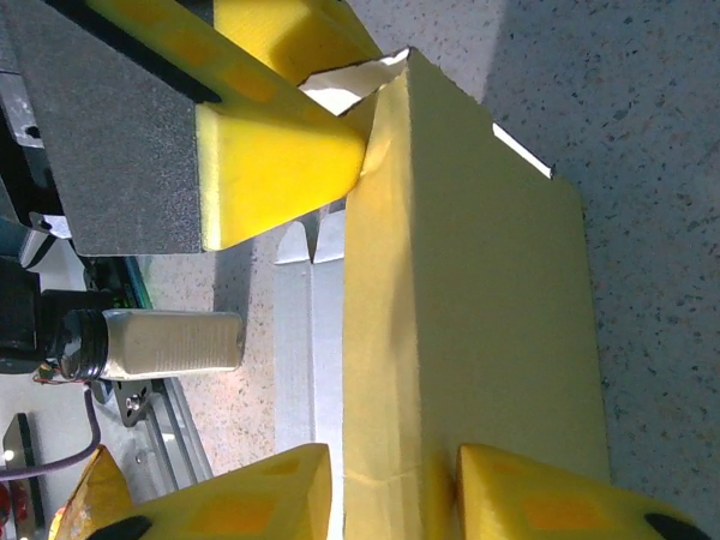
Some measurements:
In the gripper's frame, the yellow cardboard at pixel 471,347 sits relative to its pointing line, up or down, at 0.5 inches up.
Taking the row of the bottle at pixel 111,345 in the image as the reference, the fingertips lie below it.
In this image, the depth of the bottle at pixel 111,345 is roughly 10.9 inches.
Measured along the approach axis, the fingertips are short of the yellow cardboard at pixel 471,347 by 0.9 inches.
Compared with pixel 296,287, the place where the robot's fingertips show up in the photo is lower.
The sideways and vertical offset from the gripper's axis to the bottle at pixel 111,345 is 6.5 inches left and 3.1 inches down.
